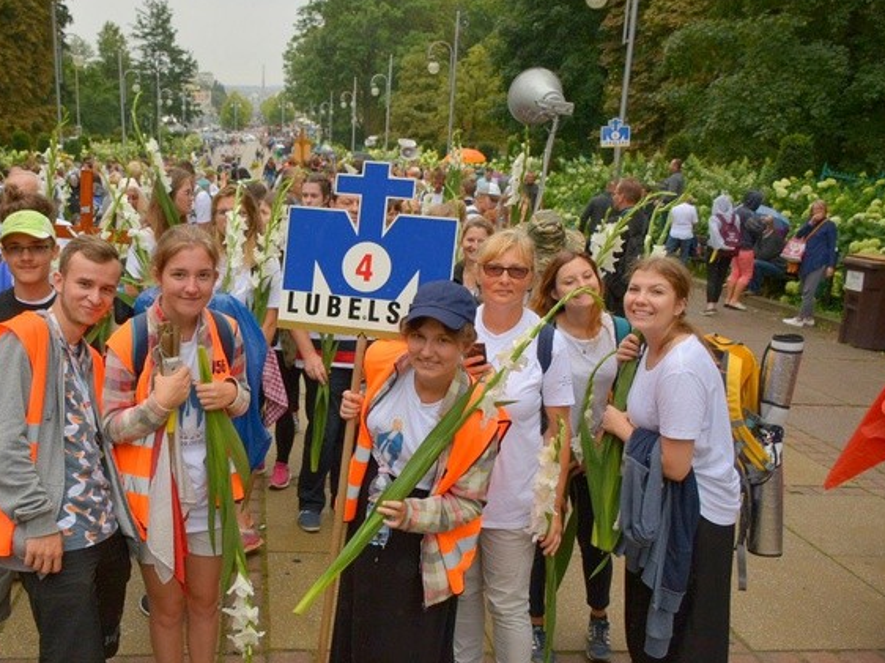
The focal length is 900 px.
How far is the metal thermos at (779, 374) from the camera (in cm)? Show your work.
Opposite edges: (789, 332), (767, 423)
Actual size across the view: about 36.6 cm
Size in the image = sqrt((789 - 767)^2 + (423 - 332)^2) = 94 px
Distance from the camera = focal length * actual size / size in the image = 900 * 36.6 / 94 = 350.4 cm
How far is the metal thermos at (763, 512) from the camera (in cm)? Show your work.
Opposite edges: (775, 468), (772, 558)
Actual size across the view: about 36.4 cm
Size in the image = sqrt((775 - 772)^2 + (558 - 468)^2) = 90 px
Distance from the camera = focal length * actual size / size in the image = 900 * 36.4 / 90 = 364.0 cm
